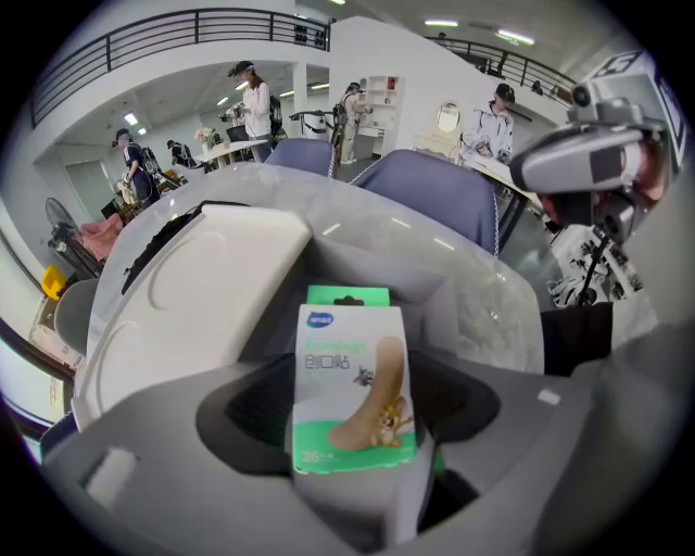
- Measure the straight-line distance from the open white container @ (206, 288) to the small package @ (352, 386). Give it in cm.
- About 11.1 cm apart.
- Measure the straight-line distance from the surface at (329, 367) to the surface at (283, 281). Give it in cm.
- About 6.3 cm apart.
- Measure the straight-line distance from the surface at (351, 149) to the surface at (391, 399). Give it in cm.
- About 371.7 cm apart.
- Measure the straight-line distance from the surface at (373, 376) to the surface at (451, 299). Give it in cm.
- About 8.2 cm apart.
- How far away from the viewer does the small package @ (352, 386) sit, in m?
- Depth: 0.080 m.
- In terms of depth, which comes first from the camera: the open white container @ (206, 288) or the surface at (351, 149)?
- The open white container @ (206, 288), it seems.
